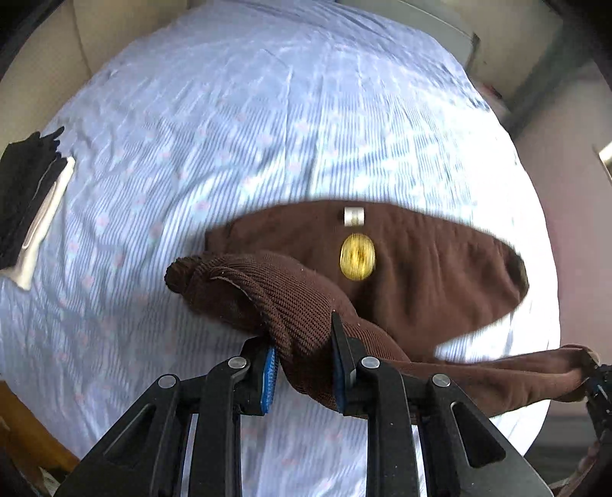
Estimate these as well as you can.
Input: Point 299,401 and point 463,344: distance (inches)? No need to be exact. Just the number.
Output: 9
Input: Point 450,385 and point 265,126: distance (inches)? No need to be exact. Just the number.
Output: 15
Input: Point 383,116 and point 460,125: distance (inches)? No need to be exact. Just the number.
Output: 11
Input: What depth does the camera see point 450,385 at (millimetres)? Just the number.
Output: 60
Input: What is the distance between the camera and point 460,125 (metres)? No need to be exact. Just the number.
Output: 0.45
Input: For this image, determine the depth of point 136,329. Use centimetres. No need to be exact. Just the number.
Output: 21
